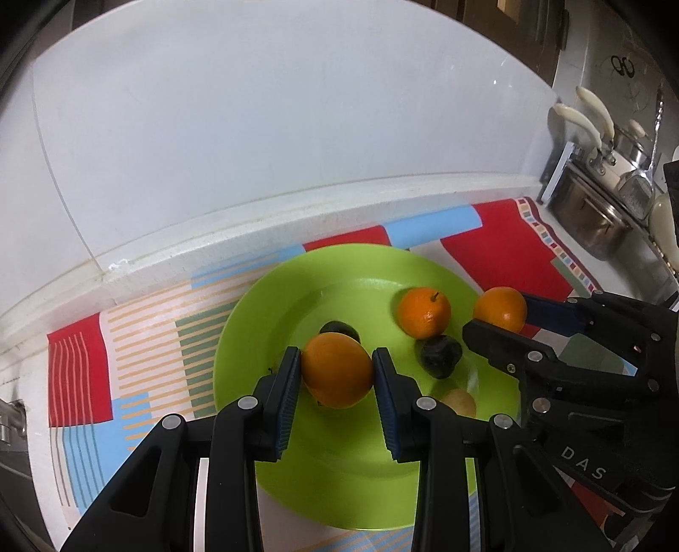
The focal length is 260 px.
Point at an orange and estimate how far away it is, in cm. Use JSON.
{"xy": [337, 369], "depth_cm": 10.4}
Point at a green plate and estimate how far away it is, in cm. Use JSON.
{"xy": [271, 467], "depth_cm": 11.8}
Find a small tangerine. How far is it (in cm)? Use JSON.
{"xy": [423, 311], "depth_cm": 17.5}
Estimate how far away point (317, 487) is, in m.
0.115
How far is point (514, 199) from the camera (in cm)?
35.3
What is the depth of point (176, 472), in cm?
4.6
